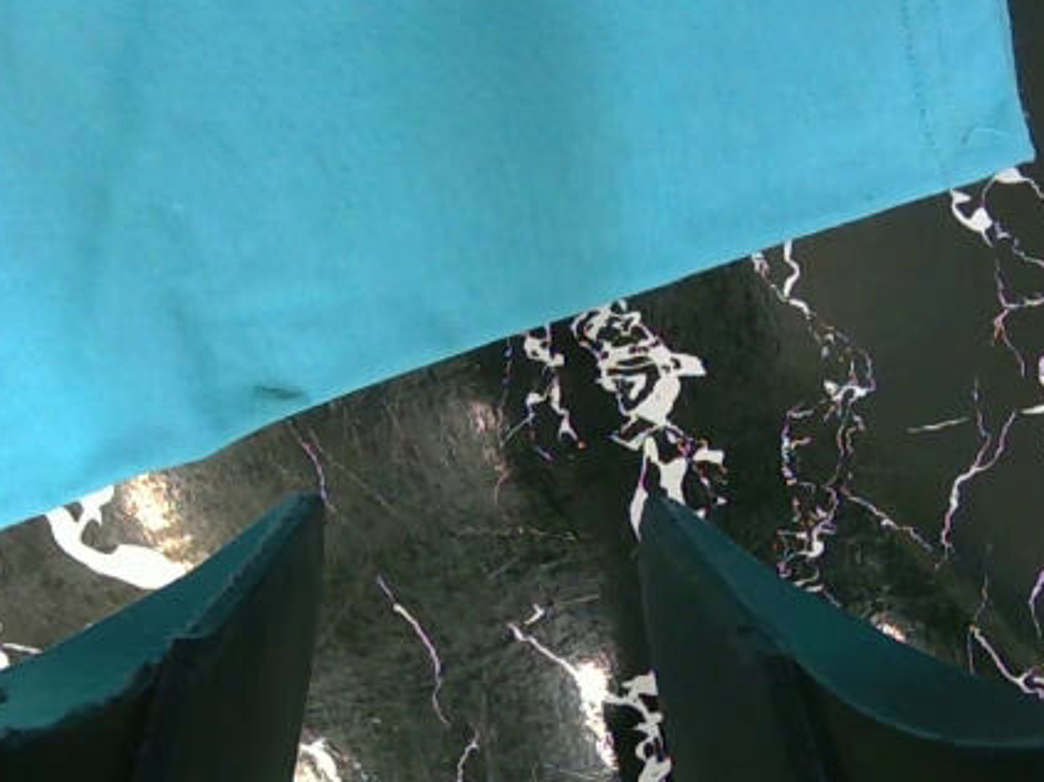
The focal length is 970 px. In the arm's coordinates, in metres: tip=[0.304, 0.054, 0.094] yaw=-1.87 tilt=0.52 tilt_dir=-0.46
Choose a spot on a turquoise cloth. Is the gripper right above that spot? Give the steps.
Turquoise cloth: pixel (159, 124)
Spot straight below the gripper: (448, 356)
Offset right in the image ≈ -0.059 m
Offset up in the image ≈ 0.054 m
Image right, in the arm's axes = (cos(yaw), sin(yaw)) = (cos(-1.87), sin(-1.87)) = (-0.295, -0.956)
Image up, in the arm's axes = (-sin(yaw), cos(yaw)) = (0.956, -0.295)
Move = offset right * image right + offset up * image up = -0.059 * (-0.295, -0.956) + 0.054 * (0.956, -0.295) = (0.069, 0.040) m
Goal = tip + move = (0.304, 0.054) + (0.069, 0.040) = (0.373, 0.094) m
Distance to move = sqrt(0.069^2 + 0.040^2) = 0.080 m
Lined up (within 0.02 m)? 0.080 >= 0.02, so no
